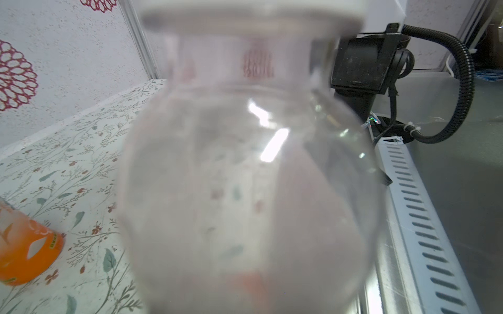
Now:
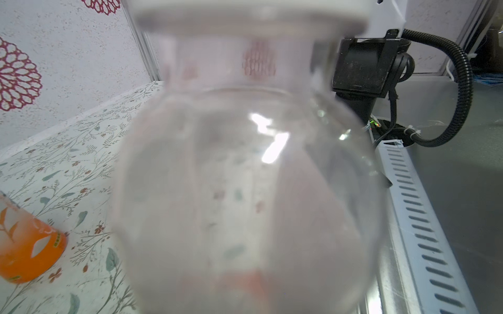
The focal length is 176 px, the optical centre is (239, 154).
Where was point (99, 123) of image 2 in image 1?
[96, 122]
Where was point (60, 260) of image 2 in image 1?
[56, 261]
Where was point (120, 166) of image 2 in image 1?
[117, 165]
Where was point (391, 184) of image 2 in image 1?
[390, 181]
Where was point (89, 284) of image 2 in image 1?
[86, 285]
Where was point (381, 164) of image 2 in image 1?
[380, 162]
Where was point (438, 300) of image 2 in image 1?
[439, 298]
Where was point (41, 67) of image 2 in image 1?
[37, 66]
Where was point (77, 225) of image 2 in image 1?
[74, 225]
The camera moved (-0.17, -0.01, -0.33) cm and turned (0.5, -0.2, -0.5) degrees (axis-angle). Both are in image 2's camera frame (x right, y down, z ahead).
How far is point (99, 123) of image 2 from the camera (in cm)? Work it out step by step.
Match in image 1: (96, 122)
Lens distortion: small
Corrected for the turn = (96, 122) rotated by (-0.5, 0.2, 0.5) degrees = (98, 122)
Parallax in x = 98 - 99 = -1 px, too small to triangulate
Estimated depth ~ 51.6 cm
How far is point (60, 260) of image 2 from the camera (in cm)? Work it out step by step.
Match in image 1: (56, 261)
Lens distortion: small, but non-square pixels can throw off triangulation
Estimated depth ~ 22.5 cm
